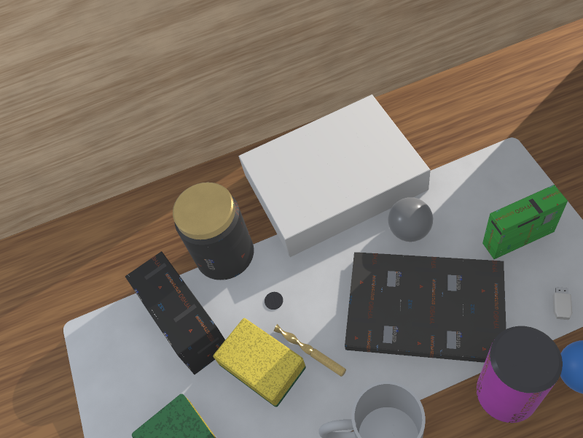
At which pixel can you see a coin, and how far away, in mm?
[273, 300], 789 mm

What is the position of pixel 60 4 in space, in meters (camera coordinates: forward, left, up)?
(0.815, 0.303, 0.281)

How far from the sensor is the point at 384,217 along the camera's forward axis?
2.732 feet

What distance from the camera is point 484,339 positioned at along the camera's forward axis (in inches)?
28.06

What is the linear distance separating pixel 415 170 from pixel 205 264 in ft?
0.969

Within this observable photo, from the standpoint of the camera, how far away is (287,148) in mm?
855

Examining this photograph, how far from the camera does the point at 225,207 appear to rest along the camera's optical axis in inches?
28.71

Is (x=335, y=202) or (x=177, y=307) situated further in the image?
(x=335, y=202)

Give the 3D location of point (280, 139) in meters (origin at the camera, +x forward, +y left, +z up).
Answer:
(0.865, 0.016, 0.110)

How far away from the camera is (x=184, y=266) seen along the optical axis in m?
0.837

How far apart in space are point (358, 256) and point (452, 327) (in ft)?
0.479

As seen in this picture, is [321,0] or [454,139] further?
[321,0]

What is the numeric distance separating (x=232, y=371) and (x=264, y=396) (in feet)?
0.165

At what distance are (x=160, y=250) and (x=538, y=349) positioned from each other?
0.499 metres

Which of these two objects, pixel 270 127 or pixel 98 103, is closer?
pixel 98 103

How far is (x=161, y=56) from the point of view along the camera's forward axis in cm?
93.6

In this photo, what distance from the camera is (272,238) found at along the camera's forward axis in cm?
84.0

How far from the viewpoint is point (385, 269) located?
777 millimetres
